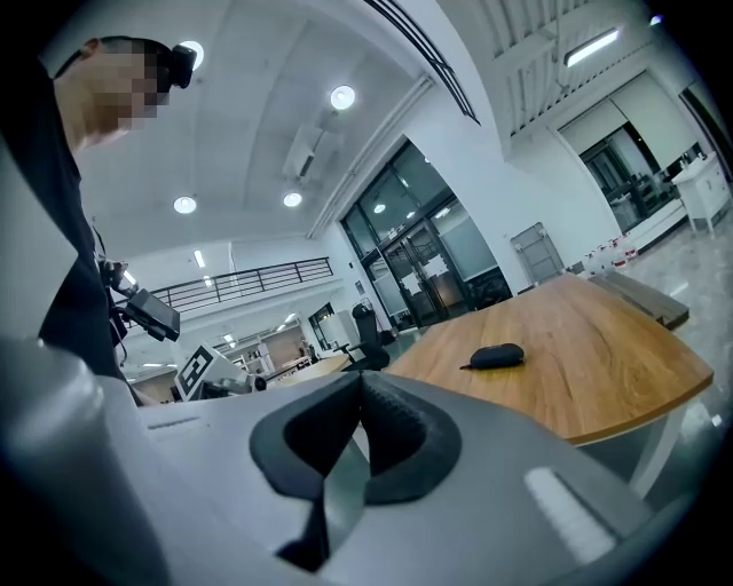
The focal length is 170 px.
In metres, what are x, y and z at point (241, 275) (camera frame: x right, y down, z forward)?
(-3.213, -0.289, 3.955)

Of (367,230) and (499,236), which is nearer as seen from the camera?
(499,236)

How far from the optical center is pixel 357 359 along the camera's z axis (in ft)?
6.588

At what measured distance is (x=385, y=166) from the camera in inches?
155.10

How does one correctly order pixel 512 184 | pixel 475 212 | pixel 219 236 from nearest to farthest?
pixel 512 184
pixel 475 212
pixel 219 236

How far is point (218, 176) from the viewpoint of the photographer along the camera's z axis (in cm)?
279.9

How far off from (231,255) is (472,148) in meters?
5.991

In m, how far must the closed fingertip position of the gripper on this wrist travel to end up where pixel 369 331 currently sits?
1.917

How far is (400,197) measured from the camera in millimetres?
4004

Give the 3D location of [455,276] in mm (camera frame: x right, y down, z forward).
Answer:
(2015, -221, 3571)

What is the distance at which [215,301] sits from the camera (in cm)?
343.1

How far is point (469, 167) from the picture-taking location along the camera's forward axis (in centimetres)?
252.7

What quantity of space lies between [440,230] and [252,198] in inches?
188.75

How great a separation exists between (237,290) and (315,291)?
2117 millimetres

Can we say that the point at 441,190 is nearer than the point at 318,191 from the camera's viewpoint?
Yes

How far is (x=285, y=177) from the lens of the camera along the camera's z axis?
3.703 metres

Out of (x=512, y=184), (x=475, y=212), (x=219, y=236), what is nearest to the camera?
(x=512, y=184)

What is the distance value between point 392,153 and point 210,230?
4.971 m

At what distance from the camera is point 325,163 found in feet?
12.511

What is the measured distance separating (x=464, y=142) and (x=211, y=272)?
21.003 feet

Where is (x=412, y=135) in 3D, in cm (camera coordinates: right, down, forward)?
(105.9, -329.2, 298.9)

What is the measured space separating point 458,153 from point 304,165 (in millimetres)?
3161

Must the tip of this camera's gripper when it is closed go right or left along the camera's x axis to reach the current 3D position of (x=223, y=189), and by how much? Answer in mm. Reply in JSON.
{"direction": "left", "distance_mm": 3354}

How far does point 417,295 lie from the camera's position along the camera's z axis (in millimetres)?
4385

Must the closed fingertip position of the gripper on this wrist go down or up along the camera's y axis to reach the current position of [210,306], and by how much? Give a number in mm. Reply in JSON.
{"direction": "down", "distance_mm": 414}

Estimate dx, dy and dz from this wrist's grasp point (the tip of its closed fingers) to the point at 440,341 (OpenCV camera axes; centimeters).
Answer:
(41.2, 24.2, 74.8)
